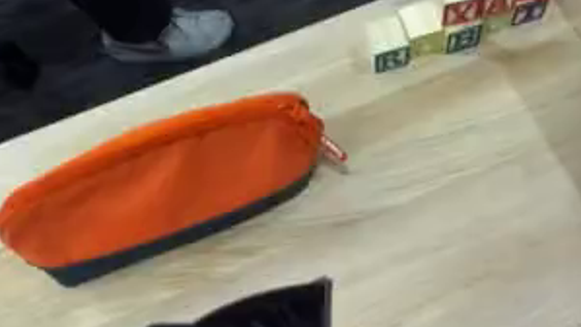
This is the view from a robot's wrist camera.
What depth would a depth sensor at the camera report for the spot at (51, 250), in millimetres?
Around 506 millimetres
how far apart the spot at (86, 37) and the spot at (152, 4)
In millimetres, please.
Around 305 millimetres
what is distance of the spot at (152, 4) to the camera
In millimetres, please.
Around 1473 millimetres
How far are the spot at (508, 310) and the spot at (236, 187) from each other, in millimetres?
Around 217 millimetres
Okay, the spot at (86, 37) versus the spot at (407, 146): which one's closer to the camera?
The spot at (407, 146)
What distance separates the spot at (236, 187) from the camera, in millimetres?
Around 514 millimetres
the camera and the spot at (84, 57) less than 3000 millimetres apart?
Yes
